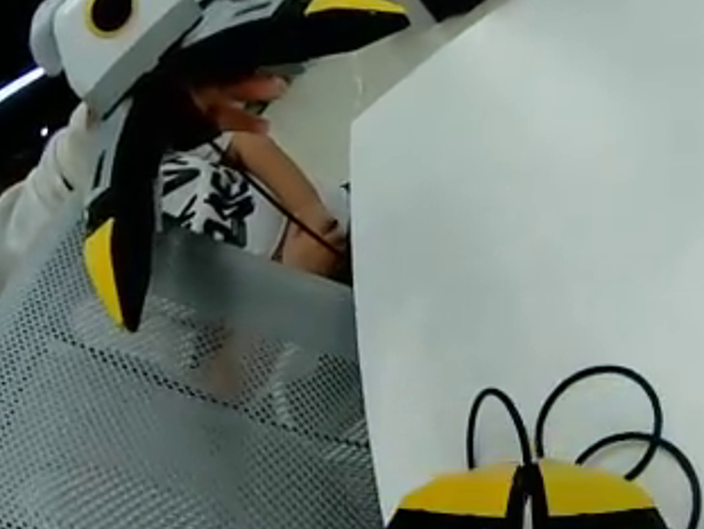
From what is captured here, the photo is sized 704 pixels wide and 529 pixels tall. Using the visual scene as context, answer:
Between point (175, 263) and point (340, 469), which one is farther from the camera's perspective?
point (175, 263)

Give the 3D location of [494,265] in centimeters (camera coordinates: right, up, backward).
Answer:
(6.4, -0.1, -20.9)

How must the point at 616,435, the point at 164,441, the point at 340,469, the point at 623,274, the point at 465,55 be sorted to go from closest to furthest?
the point at 616,435 → the point at 623,274 → the point at 164,441 → the point at 340,469 → the point at 465,55

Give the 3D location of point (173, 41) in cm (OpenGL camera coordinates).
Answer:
(-10.6, 11.3, -22.8)

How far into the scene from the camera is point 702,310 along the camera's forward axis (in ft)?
0.39

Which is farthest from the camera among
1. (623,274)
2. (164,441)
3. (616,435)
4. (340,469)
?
(340,469)

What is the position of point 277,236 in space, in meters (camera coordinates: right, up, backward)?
(-0.117, 0.042, -0.737)

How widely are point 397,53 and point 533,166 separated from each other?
364.1 cm

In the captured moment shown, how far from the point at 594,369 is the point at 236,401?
166mm

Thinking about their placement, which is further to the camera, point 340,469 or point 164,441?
point 340,469

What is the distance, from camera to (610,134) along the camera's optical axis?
0.658ft

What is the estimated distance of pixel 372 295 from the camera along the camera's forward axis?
0.27 m

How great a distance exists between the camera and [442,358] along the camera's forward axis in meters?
0.20

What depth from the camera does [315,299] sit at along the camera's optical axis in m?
0.29

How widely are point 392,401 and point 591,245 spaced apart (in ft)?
0.36

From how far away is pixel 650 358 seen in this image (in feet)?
0.41

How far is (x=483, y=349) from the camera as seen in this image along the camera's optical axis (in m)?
0.18

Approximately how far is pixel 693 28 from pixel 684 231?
6.15 inches

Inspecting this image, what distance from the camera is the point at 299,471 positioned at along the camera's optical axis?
0.712ft

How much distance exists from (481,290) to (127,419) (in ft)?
0.57

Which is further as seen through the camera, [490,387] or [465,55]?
[465,55]

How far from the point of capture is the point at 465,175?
0.28m

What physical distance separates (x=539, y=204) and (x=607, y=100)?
3.00 inches
